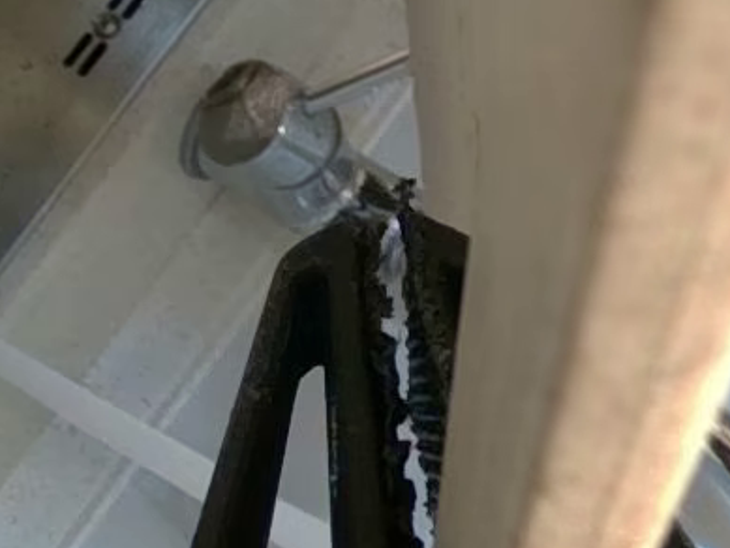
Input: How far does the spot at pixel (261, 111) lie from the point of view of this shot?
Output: around 47.0 centimeters
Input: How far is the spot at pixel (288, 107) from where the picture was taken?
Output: around 47.0 centimeters
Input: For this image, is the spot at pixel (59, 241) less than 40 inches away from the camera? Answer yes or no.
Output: yes
